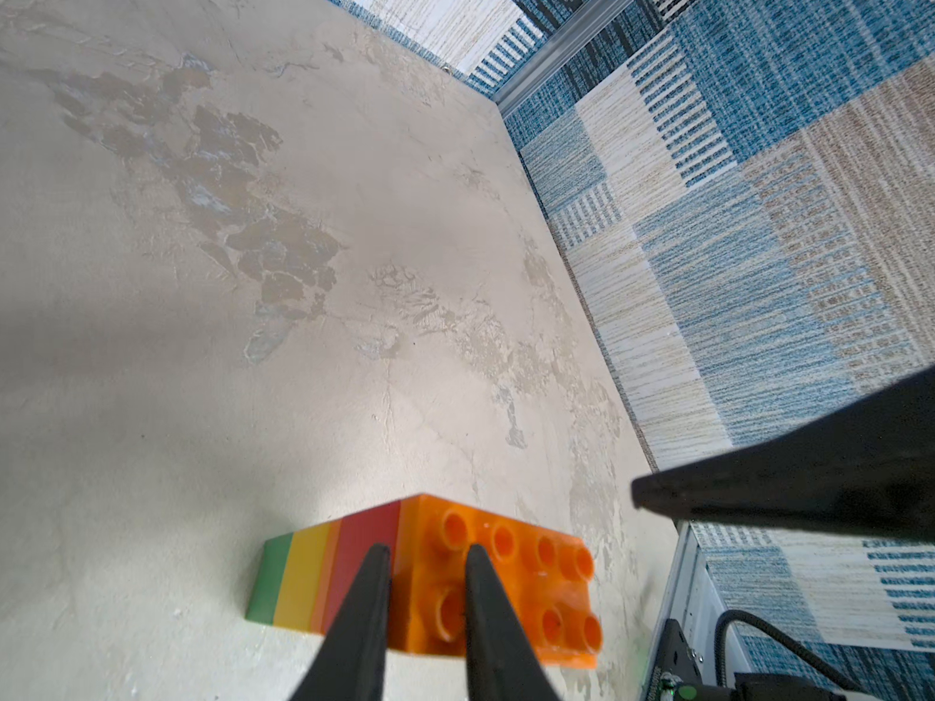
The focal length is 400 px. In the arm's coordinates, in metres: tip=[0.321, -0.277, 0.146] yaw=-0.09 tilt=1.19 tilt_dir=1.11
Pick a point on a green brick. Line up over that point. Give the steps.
Green brick: pixel (266, 591)
Where the gripper would land: (430, 566)
Gap right in the picture ≈ 0.009 m, ignoring height (the point only appears left of the landing spot because of the viewpoint)
Gap up in the picture ≈ -0.001 m
Picture right, in the arm's axes = (cos(yaw), sin(yaw)) = (cos(-0.09), sin(-0.09)) = (0.996, -0.090)
Picture up, in the arm's axes = (-sin(yaw), cos(yaw)) = (0.090, 0.996)
Move = gap right × picture right + gap up × picture up = 0.009 × (0.996, -0.090) + (-0.001) × (0.090, 0.996) = (0.009, -0.002) m
Target = tip + move = (0.321, -0.277) + (0.009, -0.002) = (0.330, -0.279) m
Distance to move = √(0.009² + (-0.002)²) = 0.009 m
Lined up before moving (within 0.02 m)? 0.009 < 0.02, so yes
